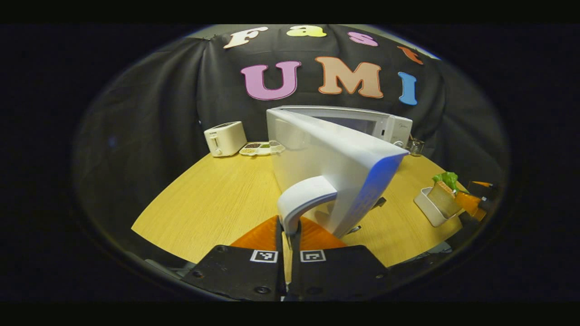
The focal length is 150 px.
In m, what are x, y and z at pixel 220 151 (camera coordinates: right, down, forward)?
(-0.303, -0.071, 0.574)

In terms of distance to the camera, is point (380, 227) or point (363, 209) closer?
point (363, 209)

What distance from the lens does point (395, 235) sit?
0.661ft

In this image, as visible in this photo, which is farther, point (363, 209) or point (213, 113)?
point (213, 113)

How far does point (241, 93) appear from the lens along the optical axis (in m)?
0.62

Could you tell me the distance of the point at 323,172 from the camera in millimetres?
116

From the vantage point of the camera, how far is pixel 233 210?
0.980 ft

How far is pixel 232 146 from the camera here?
1.911ft

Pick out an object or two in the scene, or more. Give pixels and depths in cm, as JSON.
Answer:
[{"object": "door handle", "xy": [302, 199], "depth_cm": 10.0}]

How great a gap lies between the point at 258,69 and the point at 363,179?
73.7 centimetres

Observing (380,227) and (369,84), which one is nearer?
(380,227)

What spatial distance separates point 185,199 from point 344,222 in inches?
16.23

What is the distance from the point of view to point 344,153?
0.09m

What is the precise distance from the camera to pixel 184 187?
1.237 feet

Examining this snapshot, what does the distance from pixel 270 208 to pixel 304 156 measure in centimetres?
20.5

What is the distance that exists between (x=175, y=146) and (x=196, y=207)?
514 millimetres

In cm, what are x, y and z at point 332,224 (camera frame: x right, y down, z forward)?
(3.6, 5.8, 11.3)

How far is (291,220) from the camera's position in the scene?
10.1cm
